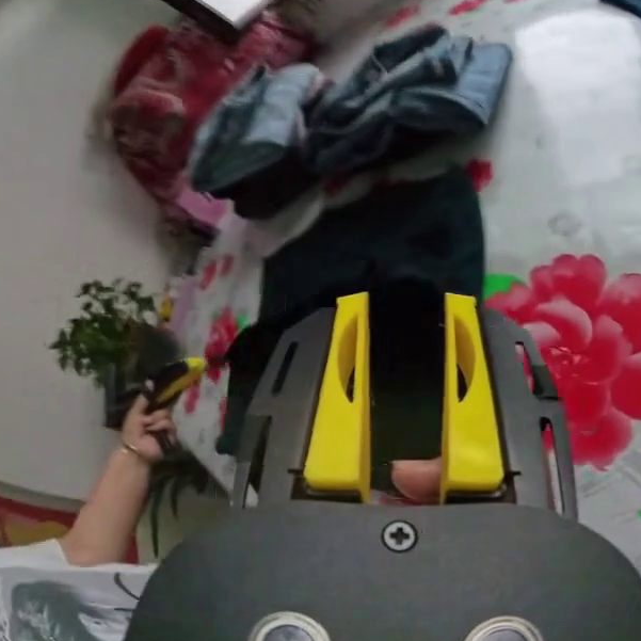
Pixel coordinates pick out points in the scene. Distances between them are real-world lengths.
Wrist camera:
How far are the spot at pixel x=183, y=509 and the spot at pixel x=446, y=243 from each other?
Around 204 cm, point to point.
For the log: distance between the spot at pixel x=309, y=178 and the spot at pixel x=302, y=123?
Straight line: 17 cm.
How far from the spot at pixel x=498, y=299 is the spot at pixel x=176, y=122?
approx 165 cm
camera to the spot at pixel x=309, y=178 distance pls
The depth is 82 cm.
